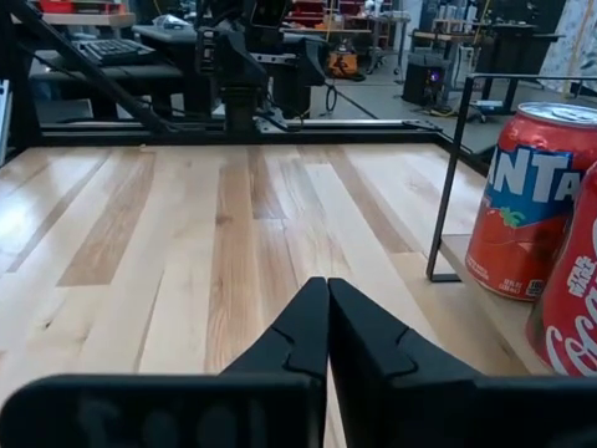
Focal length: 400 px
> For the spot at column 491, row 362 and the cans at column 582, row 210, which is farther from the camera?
the spot at column 491, row 362
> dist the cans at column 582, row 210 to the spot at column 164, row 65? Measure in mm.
1158 mm
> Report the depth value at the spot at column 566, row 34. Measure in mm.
5088 mm
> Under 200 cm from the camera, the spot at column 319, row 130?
yes
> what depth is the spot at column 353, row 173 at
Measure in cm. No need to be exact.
61 cm
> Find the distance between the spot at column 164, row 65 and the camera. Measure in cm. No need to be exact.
113 cm
